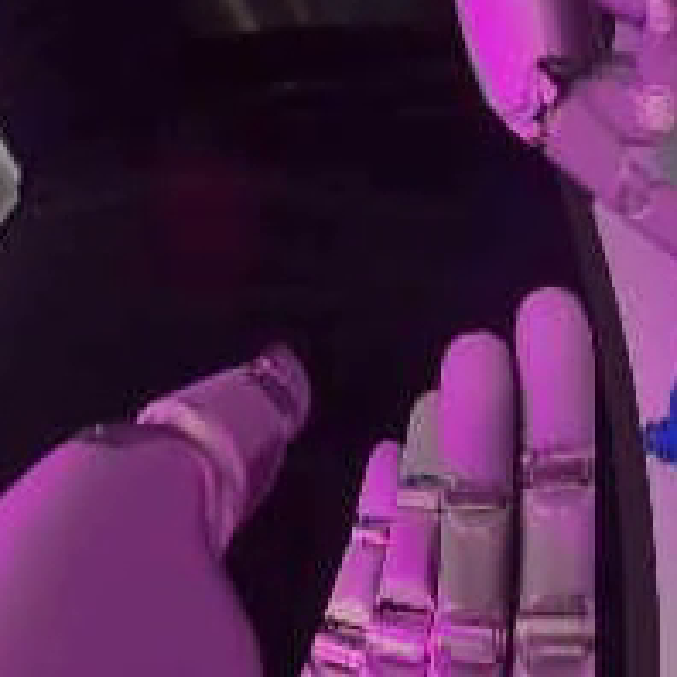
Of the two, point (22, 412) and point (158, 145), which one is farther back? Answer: Point (158, 145)
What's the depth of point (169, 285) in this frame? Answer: 1.042 m
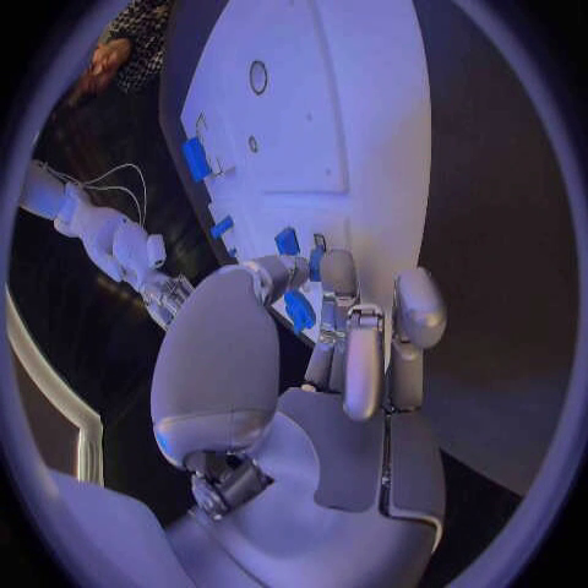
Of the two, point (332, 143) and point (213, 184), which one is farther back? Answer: Point (213, 184)
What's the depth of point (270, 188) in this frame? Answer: 0.148 m
